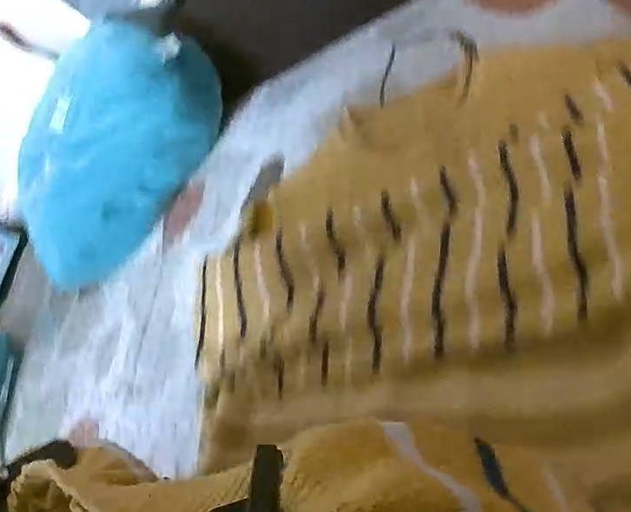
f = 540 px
Camera-wise, the spot at pixel (98,333) or the spot at pixel (29,50), which is closer?
spot at pixel (98,333)
the camera and the spot at pixel (272,326) less than 0.25 m apart?
no
1.3 m: is the spot at pixel (361,80) farther than that from the camera?
no
Estimate the distance that separates the spot at pixel (42,10) and the spot at pixel (272,326). Report lengths in m. Digits only.
0.787
Which one is closer to the lens, the spot at pixel (567,4) or the spot at pixel (532,437), in this image?
spot at pixel (532,437)
How far does the spot at pixel (567,4) sit from the spot at pixel (532,437)? Report lengths in m. Digits only.
0.339
